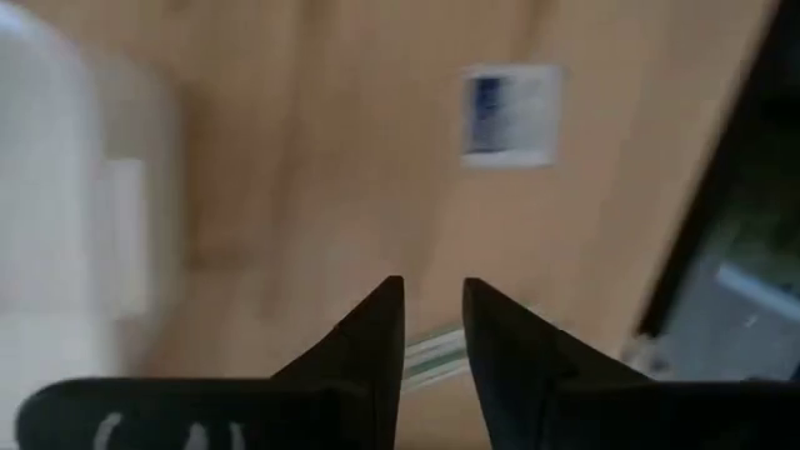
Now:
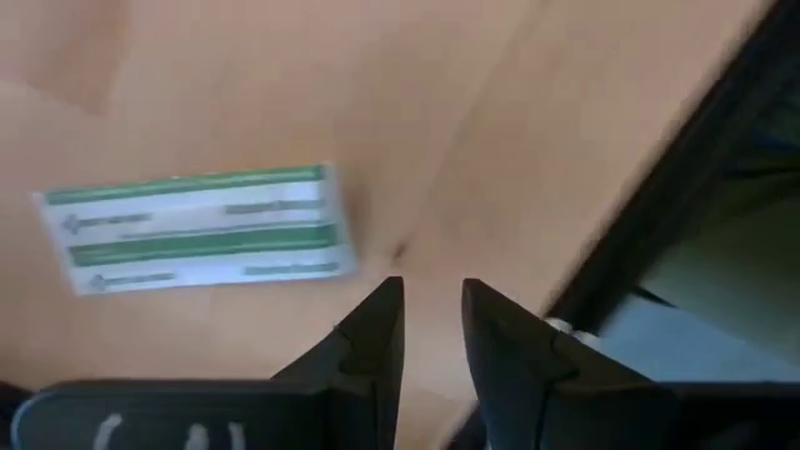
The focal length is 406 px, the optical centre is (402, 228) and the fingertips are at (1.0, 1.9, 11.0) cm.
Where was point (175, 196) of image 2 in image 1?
[454, 333]
